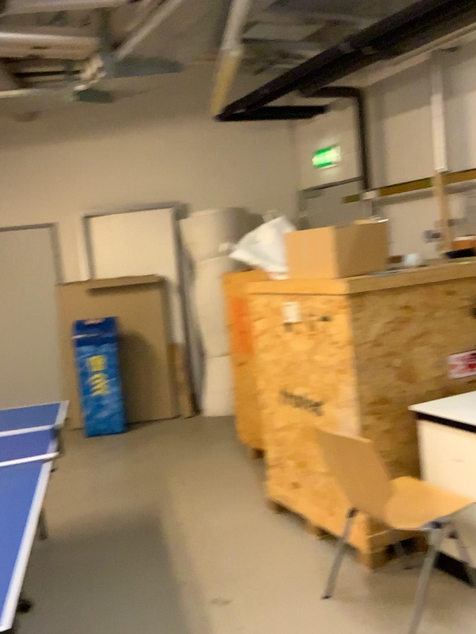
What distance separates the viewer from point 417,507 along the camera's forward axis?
277 centimetres

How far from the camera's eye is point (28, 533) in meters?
2.18

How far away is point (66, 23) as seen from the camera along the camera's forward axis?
4154 mm

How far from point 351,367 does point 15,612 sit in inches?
74.4

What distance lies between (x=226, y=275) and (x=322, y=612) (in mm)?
1857

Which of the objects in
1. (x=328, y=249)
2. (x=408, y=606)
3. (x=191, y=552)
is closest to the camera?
(x=408, y=606)

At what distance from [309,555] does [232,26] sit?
270 cm

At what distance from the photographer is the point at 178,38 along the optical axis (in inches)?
156

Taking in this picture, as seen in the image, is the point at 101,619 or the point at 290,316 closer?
the point at 101,619

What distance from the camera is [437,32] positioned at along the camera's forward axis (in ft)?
13.4

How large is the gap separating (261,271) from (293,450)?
0.96m

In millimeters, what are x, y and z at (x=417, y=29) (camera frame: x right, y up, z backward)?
(1090, 1742, -4140)

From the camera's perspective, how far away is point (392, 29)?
4.25 meters

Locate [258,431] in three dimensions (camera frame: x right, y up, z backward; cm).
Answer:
(12, -68, -406)

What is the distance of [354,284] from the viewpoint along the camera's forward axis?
3228 millimetres

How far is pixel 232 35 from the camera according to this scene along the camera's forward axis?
3591mm

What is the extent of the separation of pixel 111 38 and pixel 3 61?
75 centimetres

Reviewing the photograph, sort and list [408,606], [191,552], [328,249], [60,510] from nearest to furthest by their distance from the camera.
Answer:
[408,606]
[328,249]
[191,552]
[60,510]

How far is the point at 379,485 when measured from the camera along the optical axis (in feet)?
8.65

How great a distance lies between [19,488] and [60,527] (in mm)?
1672

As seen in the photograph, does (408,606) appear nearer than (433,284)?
Yes

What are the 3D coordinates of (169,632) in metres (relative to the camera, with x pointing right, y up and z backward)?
(-0.29, -1.32, -2.86)
